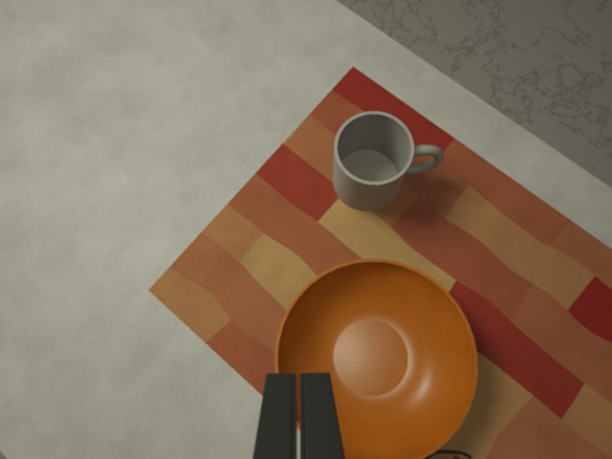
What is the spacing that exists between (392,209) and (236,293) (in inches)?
7.53

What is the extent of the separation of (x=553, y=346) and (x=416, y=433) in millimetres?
167

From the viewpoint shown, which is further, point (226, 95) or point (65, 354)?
point (226, 95)

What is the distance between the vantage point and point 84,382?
47.7cm

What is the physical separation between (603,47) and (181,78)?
1267mm

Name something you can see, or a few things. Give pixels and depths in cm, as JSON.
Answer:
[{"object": "bowl", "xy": [383, 356], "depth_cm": 46.6}, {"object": "mug", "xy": [376, 160], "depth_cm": 51.8}]

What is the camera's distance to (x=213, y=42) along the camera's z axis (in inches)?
22.44

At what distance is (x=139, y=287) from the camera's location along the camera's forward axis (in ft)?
1.637

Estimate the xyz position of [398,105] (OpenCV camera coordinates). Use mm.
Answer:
(107, -144, 537)

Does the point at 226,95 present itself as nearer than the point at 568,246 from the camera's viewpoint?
No

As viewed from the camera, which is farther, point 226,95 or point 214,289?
point 226,95

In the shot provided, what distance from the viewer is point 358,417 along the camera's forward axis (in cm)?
44.8

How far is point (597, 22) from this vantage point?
1311 mm

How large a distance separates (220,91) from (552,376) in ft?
1.558

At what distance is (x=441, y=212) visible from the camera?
0.504 metres

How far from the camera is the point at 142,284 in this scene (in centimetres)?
50.0

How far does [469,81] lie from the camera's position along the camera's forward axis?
4.208ft

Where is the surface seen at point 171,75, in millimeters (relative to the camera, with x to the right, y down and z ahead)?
(-163, -187, 561)
